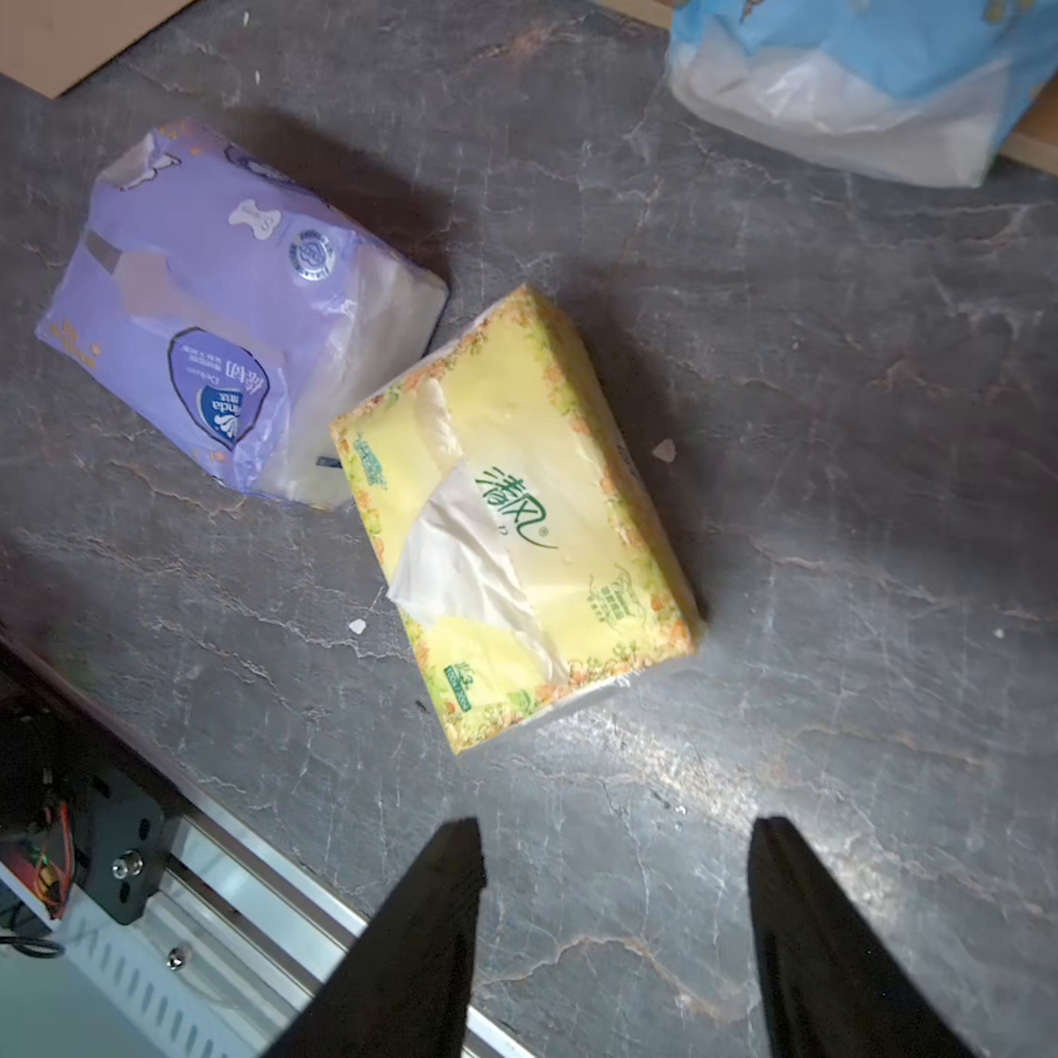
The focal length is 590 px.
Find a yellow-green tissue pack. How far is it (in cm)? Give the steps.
Location: (538, 585)
Endpoints: (436, 353), (580, 693)
Size in pixels = sqrt((580 - 436)**2 + (693 - 353)**2) = 369 px
Actual size ~ 11.3 cm
Distance from the camera = focal length * actual size / size in pixels = 590 * 11.3 / 369 = 18.1 cm
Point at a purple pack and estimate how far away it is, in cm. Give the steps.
Location: (238, 310)
Endpoints: (160, 431), (316, 198)
Size in pixels = sqrt((316 - 160)**2 + (431 - 198)**2) = 280 px
Actual size ~ 10.5 cm
Distance from the camera = focal length * actual size / size in pixels = 590 * 10.5 / 280 = 22.1 cm
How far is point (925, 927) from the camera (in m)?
0.20
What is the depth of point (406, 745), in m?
0.26
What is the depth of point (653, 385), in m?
0.23
